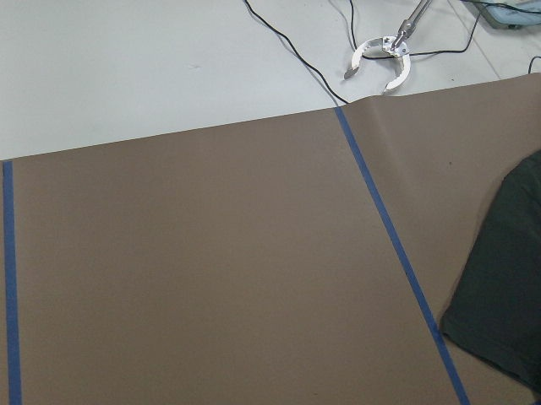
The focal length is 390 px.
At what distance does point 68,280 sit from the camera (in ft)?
1.278

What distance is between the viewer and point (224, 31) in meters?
0.702

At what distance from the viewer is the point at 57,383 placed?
35.1cm

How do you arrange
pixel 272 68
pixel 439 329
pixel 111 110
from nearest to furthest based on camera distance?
pixel 439 329 < pixel 111 110 < pixel 272 68

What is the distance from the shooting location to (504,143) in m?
0.542

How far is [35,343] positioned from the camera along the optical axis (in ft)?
1.188

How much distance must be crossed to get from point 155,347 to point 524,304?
0.401 m

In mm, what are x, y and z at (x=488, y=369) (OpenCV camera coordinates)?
(226, 172, 408)

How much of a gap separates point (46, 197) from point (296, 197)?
0.274 m

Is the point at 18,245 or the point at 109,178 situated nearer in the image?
the point at 18,245

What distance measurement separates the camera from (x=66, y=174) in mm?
436

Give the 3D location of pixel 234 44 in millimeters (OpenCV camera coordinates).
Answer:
(-64, -284, 693)

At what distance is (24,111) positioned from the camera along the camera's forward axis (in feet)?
1.897

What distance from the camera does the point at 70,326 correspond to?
0.372m

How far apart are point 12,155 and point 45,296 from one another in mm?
267

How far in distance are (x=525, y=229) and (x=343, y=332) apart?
0.268 meters

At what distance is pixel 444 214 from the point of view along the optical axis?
0.481m

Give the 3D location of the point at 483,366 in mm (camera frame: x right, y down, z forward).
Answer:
(221, 169, 409)

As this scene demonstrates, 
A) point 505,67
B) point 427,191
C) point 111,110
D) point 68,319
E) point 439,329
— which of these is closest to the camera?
point 68,319

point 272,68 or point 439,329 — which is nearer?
point 439,329

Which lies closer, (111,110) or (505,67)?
(111,110)

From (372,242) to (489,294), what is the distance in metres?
0.141

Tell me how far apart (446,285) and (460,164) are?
170mm
